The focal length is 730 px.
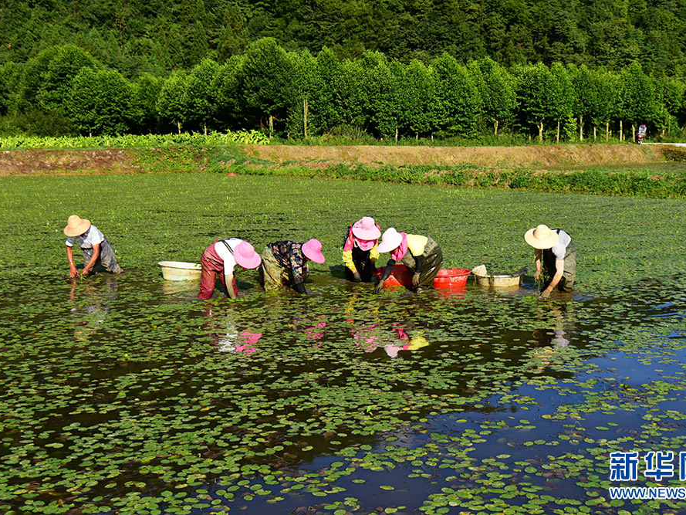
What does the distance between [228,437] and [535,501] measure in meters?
2.79

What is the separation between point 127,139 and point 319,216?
1406 inches

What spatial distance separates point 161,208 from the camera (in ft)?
83.2

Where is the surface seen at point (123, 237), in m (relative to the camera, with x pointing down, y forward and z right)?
(-0.52, 18.91, -5.66)

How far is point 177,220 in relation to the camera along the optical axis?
22185 mm

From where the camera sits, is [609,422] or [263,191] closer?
[609,422]

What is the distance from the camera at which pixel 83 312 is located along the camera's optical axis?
1150 centimetres

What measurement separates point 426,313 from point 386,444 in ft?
15.9

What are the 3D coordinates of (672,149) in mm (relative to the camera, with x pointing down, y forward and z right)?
(-9488, 64174, 28934)

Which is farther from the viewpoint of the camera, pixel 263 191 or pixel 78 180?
pixel 78 180

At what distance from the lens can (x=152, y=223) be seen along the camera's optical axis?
21577 millimetres

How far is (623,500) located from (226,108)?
210 feet

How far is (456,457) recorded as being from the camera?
20.7 ft

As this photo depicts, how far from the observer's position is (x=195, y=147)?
47713mm

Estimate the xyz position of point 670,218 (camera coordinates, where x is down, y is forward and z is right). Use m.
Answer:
(-1.16, 21.91, 9.83)

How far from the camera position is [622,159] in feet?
208

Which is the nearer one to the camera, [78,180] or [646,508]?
[646,508]

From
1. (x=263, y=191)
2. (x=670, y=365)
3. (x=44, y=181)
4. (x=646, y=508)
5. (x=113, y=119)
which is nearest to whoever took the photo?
(x=646, y=508)

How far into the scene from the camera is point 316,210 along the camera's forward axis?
2442 cm

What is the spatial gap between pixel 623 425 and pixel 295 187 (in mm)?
28007

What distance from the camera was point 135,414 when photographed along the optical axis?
731 centimetres

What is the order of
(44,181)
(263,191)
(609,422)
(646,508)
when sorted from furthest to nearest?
(44,181) → (263,191) → (609,422) → (646,508)

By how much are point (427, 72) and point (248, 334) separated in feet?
202
